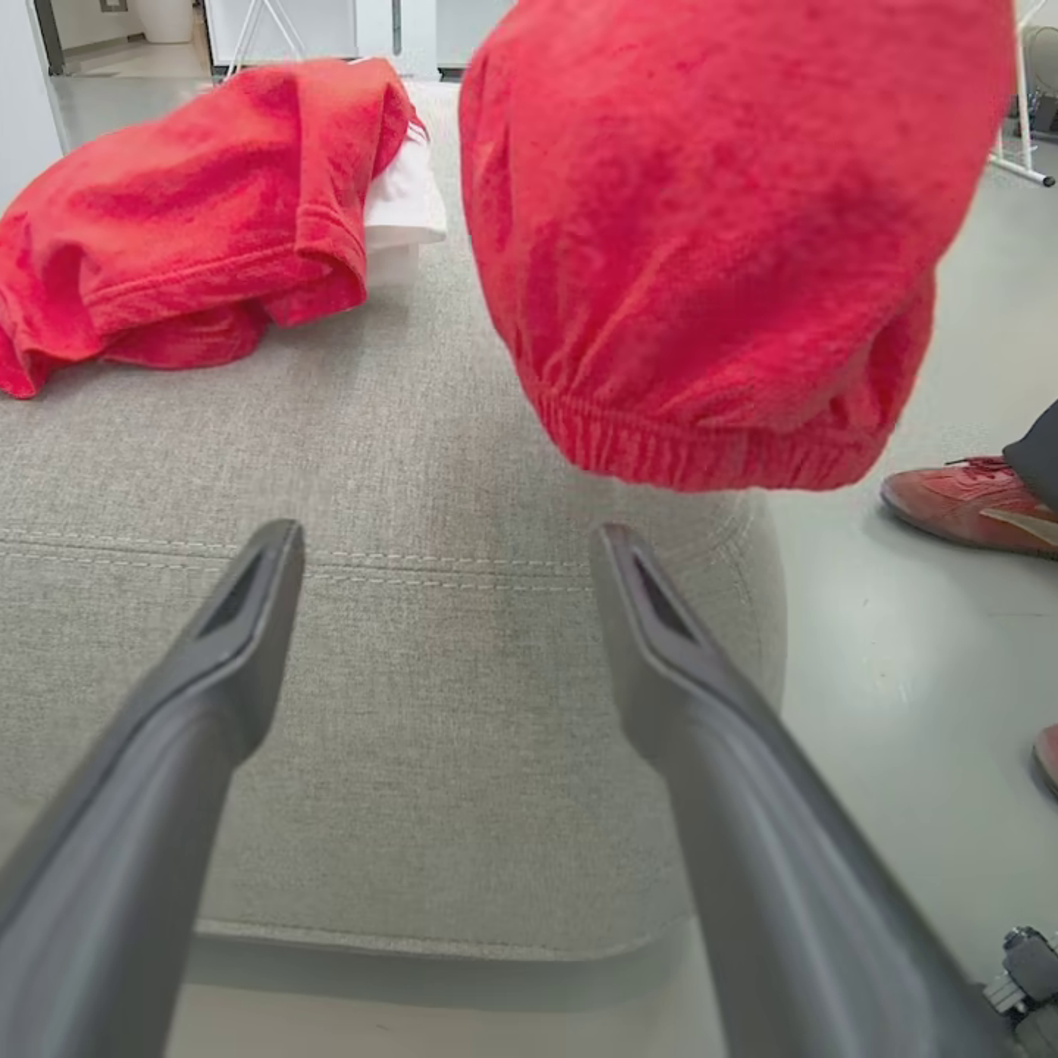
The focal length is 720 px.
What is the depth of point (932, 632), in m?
0.635
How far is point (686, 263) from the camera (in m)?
0.122
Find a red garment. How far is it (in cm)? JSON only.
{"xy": [180, 237], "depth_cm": 28.2}
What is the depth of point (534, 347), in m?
0.146
